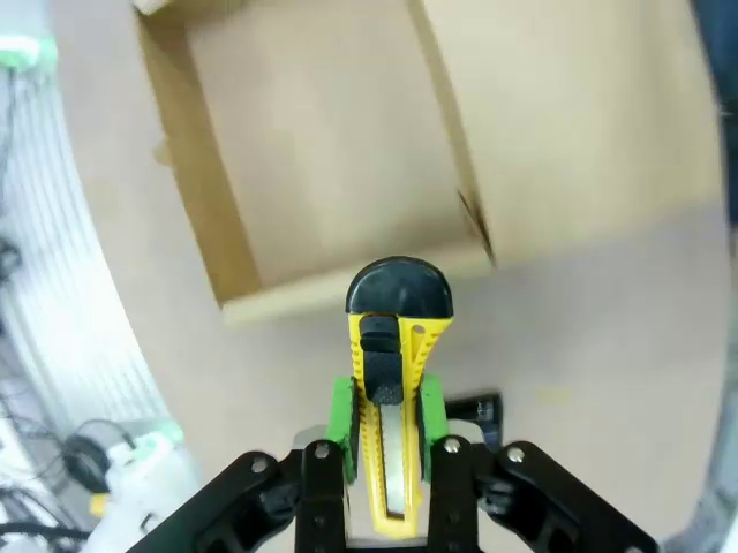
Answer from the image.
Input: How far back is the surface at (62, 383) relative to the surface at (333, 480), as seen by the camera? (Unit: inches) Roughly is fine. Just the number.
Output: 20
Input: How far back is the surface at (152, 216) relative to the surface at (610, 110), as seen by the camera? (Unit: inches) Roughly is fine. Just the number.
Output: 5
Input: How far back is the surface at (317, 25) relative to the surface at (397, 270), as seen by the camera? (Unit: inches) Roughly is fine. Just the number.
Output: 6
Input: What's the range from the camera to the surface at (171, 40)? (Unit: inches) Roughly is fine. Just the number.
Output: 10
